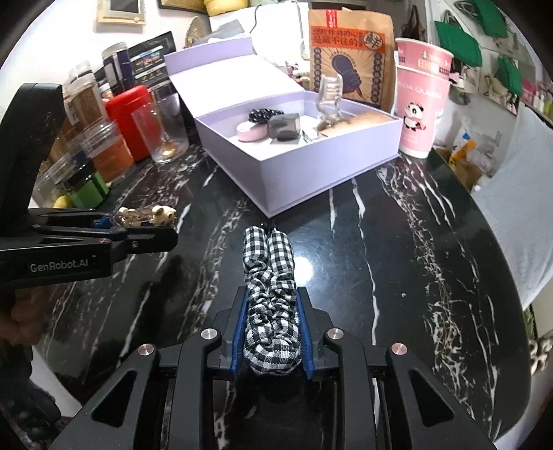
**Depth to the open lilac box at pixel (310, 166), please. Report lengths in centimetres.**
18.6 centimetres.

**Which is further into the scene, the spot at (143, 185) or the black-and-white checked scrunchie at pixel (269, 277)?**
The spot at (143, 185).

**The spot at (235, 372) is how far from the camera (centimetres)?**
6.6 centimetres.

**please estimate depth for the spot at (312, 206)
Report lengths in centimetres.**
20.4 centimetres.

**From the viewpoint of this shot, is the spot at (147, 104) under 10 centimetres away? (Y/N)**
N.

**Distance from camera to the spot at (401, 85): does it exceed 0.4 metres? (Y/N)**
N.

